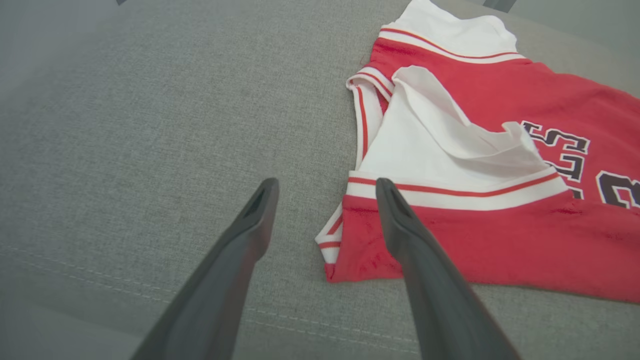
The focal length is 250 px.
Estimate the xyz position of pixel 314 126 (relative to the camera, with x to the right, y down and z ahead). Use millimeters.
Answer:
(-3, -35, 189)

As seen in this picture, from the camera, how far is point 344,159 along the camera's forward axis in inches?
7.06

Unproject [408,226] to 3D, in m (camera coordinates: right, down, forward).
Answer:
(0.029, 0.018, 0.080)

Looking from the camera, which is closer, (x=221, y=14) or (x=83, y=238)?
(x=83, y=238)

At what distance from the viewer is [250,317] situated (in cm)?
14.7

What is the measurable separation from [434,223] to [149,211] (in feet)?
0.623

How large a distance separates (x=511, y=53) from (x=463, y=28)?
5.9 centimetres

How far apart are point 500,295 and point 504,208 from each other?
0.190ft

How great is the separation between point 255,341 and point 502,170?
0.203m

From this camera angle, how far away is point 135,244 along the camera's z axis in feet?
0.495

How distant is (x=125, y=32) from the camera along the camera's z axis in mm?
230

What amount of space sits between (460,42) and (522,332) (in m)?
0.262

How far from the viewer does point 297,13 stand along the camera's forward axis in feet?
0.857

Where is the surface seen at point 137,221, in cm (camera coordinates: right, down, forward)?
(-11.7, 3.2, 15.4)

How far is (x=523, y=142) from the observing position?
158 mm

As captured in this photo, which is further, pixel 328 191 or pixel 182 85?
pixel 182 85

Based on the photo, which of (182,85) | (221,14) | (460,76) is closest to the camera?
(182,85)

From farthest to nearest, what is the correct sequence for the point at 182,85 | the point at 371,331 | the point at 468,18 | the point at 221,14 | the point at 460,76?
the point at 468,18 → the point at 221,14 → the point at 460,76 → the point at 182,85 → the point at 371,331

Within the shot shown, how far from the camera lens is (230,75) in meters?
0.206

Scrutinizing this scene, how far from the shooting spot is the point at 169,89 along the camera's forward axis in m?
0.195

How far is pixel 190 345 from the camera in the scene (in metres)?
0.051

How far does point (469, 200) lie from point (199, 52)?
0.253 metres

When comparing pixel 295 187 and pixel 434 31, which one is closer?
pixel 295 187
